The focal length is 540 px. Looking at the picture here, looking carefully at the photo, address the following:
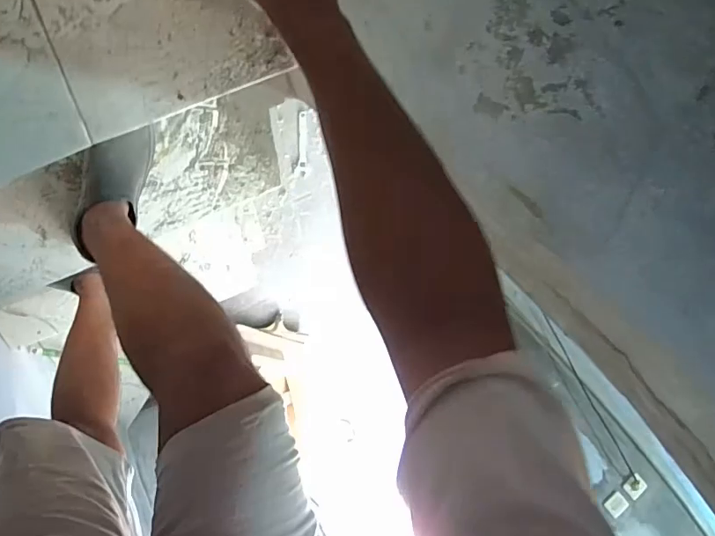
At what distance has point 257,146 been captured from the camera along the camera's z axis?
33.62 inches

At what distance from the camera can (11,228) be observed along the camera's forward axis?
2.233ft

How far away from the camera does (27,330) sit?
41.23 inches

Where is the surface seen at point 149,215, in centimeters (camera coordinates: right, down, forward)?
(-32.6, -8.3, 80.5)

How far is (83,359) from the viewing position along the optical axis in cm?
80.8

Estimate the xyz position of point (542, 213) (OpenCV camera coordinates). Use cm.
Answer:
(16.5, -4.2, 45.4)

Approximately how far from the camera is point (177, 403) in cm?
42.9

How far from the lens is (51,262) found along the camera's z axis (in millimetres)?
759

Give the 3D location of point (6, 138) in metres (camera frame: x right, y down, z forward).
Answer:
(-0.333, -0.125, 0.432)

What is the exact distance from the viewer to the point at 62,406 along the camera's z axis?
2.363 feet

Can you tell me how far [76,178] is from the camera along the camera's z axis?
0.694 metres

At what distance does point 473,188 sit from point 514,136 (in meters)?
0.100

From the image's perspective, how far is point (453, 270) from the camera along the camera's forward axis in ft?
1.021
